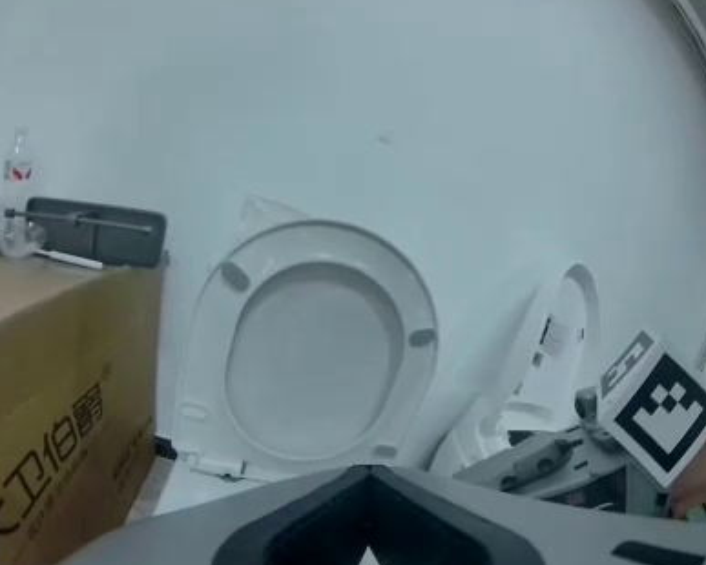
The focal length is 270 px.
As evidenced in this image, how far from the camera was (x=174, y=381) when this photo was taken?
0.65 metres

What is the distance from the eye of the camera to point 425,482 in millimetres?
86

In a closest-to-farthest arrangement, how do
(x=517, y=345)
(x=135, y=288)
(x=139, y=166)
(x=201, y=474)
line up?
(x=201, y=474)
(x=135, y=288)
(x=139, y=166)
(x=517, y=345)

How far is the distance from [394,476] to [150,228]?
0.49 m

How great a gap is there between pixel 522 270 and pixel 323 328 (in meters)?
0.66

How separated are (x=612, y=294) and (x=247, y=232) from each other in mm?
1256

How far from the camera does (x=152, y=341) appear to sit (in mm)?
583

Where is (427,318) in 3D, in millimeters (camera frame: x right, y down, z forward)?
(107, 50, 384)

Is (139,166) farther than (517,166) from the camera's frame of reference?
No

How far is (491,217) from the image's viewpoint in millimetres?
695

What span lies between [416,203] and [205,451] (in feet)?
2.18

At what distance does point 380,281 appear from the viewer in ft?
1.20

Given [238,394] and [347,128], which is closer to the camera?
[238,394]

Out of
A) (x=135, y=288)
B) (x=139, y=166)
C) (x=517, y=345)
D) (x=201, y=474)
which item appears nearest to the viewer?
(x=201, y=474)

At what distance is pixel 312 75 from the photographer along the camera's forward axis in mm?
562

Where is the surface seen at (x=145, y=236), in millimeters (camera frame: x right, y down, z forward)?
(-349, -89, 412)

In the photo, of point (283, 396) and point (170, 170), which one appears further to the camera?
point (170, 170)

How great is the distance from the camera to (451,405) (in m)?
0.79

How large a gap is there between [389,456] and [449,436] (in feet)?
1.56

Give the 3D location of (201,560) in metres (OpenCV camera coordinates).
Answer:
(-0.035, 0.059, 0.038)

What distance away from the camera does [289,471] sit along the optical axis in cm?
38.2

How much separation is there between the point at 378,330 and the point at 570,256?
79.1cm

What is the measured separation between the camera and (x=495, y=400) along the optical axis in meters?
0.65
